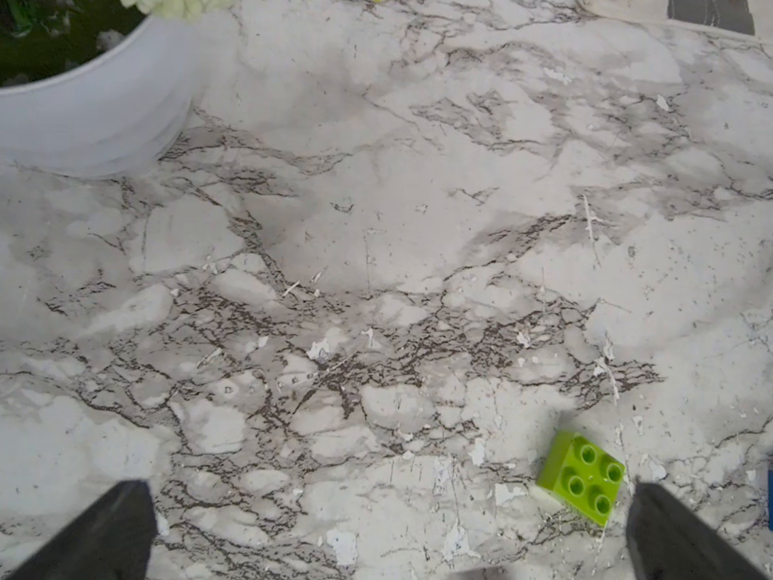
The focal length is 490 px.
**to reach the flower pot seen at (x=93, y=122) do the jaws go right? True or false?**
False.

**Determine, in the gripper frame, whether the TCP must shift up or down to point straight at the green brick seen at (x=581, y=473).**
Go down.

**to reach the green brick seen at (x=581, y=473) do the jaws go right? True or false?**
True.

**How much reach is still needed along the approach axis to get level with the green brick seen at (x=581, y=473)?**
11 cm ahead.

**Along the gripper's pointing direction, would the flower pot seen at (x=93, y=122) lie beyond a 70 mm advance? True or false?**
True.

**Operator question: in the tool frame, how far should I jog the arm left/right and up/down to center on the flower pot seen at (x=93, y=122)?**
Move 11 cm to the left and 4 cm up.

